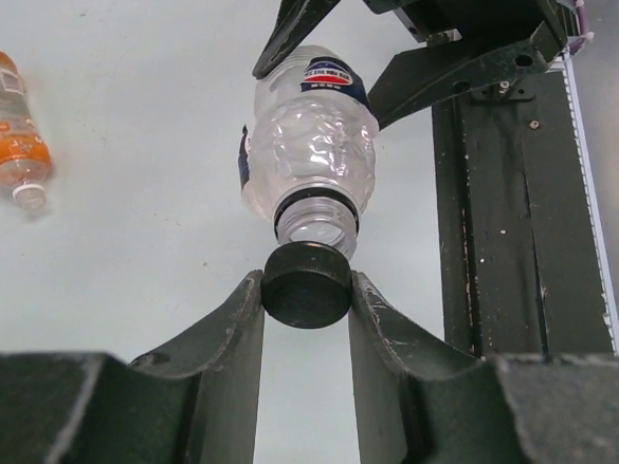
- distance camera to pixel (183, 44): 53.6 cm.
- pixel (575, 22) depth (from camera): 48.2 cm.
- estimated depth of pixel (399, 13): 24.5 cm.
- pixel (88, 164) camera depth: 49.8 cm.
